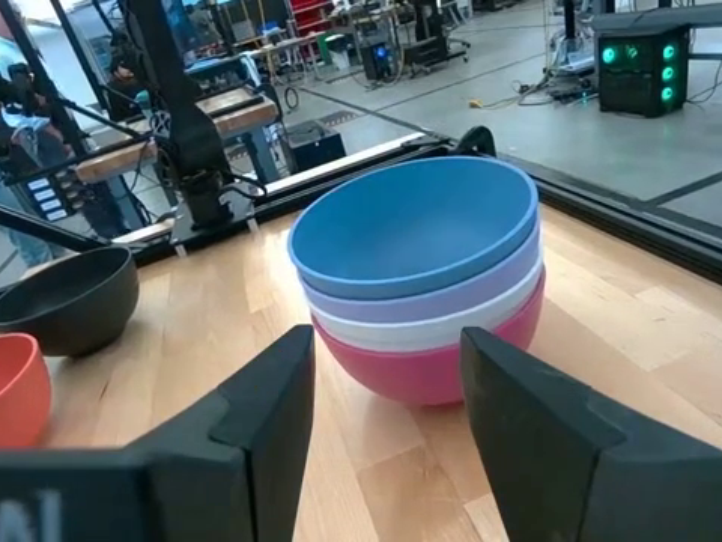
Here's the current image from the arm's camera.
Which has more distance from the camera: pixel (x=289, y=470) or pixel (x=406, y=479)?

pixel (x=406, y=479)

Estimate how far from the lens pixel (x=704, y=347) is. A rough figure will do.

31cm

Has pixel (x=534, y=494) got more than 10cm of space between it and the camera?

no

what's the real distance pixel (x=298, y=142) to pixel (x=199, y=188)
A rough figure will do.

172cm

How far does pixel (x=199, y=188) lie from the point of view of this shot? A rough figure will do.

67cm

